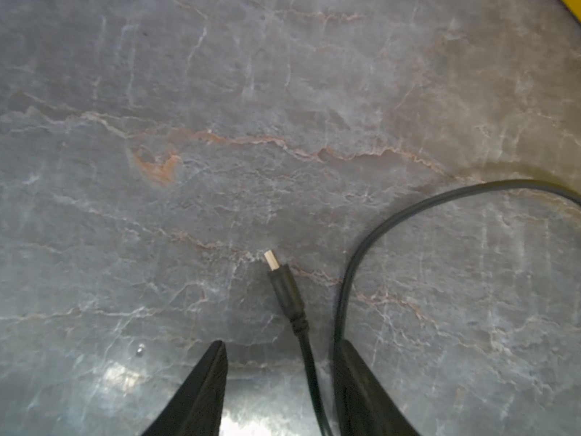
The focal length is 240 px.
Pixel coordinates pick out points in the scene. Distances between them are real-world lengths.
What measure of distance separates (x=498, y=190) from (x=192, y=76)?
0.15 m

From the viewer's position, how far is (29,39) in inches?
3.44

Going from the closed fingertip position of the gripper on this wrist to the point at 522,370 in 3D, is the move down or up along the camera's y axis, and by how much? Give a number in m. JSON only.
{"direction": "down", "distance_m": 0.018}

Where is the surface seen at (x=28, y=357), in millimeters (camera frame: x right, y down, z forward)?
(-98, 49, 87)

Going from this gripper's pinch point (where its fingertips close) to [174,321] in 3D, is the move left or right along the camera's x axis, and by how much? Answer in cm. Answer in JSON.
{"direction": "left", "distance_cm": 4.2}

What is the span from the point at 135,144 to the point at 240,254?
0.06 meters

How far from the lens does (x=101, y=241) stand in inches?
3.59

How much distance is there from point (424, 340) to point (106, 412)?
0.13 meters

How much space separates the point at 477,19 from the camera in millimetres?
120

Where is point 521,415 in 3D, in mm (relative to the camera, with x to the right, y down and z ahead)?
(108, 87, 121)

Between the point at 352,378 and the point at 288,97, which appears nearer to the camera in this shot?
the point at 352,378

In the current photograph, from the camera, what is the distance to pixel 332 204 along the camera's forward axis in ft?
0.35

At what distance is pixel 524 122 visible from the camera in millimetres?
123

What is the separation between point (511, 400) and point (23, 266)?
0.22 meters

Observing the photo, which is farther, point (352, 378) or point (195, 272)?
point (195, 272)

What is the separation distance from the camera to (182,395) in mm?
66

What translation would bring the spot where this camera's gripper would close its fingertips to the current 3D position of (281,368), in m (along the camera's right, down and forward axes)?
(0.001, 0.010, 0.007)

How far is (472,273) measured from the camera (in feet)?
0.39

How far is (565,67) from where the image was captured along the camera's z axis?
0.420ft

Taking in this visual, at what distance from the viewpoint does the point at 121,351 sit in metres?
0.09

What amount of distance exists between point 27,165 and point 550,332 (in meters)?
0.24

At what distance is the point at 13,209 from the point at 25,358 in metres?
0.05

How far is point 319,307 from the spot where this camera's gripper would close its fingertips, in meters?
0.02

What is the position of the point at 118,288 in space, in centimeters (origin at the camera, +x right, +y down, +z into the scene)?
(-6.8, 2.6, 9.2)
